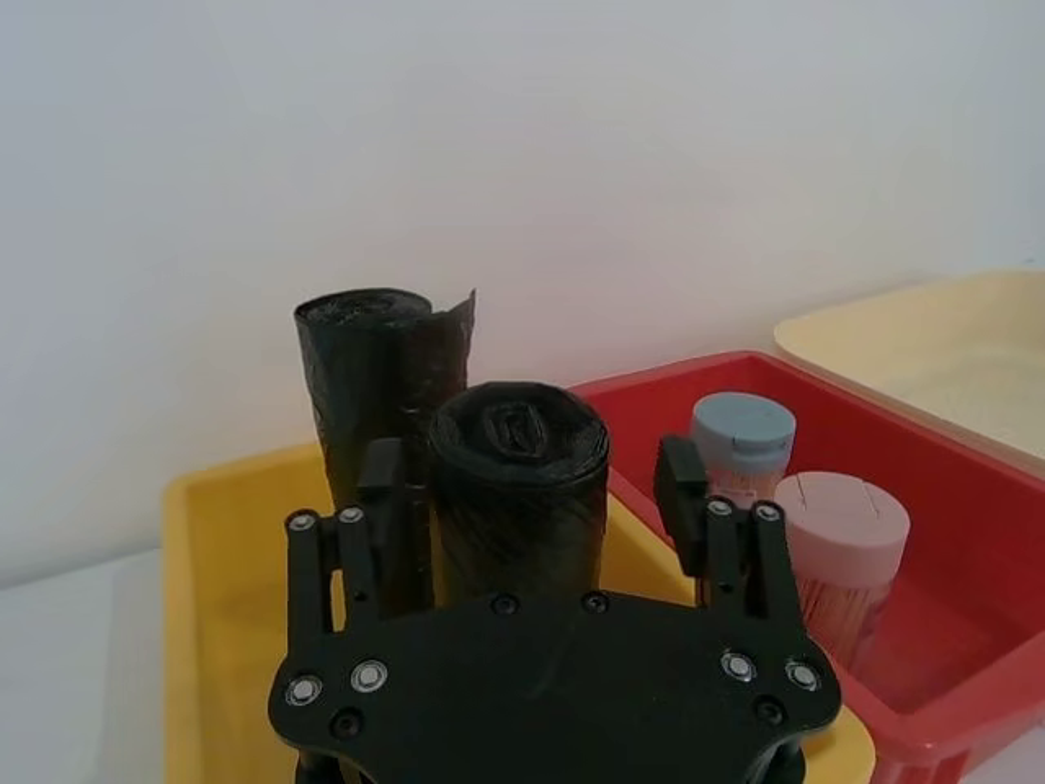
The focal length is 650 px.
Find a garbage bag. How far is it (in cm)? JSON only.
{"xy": [520, 449], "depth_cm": 14.4}
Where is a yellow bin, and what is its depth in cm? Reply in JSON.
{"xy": [222, 526], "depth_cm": 30.6}
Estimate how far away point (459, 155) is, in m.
0.36
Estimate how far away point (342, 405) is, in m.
0.22
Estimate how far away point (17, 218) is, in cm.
27.8
